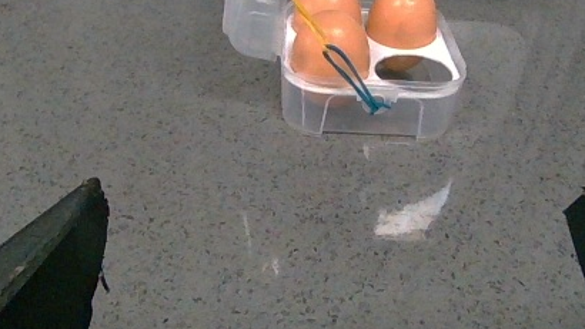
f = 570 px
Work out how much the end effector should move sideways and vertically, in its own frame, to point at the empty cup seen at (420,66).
It's 2.7 inches right and 3.4 inches down.
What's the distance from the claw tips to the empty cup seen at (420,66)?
It's 9.3 inches.
